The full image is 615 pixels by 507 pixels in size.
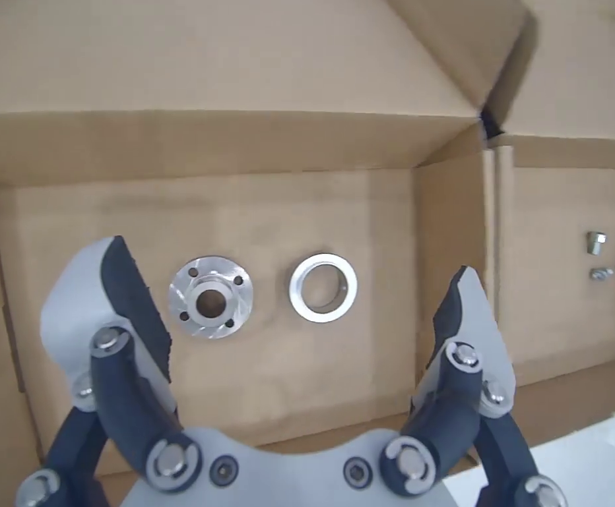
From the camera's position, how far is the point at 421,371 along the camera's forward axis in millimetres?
258

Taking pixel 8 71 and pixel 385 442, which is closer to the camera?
pixel 385 442

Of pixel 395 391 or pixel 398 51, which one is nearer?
pixel 398 51

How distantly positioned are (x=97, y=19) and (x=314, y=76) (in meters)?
0.12

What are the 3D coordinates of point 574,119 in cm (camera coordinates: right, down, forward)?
(18.2, -9.1, 21.1)

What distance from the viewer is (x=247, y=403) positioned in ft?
0.74

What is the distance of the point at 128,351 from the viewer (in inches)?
2.76

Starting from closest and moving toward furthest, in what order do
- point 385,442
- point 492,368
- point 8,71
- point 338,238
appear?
point 385,442, point 492,368, point 8,71, point 338,238

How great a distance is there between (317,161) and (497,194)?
11.2 centimetres

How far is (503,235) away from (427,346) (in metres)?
0.11

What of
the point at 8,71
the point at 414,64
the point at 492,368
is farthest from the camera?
the point at 414,64

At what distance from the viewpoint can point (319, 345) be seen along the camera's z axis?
237 mm

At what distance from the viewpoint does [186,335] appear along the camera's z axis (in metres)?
0.21

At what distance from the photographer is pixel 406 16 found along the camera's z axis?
231 millimetres

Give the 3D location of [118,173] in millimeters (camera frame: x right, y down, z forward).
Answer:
(-114, -48, 182)

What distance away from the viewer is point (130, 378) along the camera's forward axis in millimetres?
67

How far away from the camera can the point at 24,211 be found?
177 mm

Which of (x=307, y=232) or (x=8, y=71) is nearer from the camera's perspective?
(x=8, y=71)

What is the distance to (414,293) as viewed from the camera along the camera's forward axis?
0.839 feet

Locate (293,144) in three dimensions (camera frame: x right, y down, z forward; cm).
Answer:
(-0.8, -6.4, 18.5)

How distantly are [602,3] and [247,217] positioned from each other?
18.56 inches

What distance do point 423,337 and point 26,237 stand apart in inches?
11.31

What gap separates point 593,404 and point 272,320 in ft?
0.93
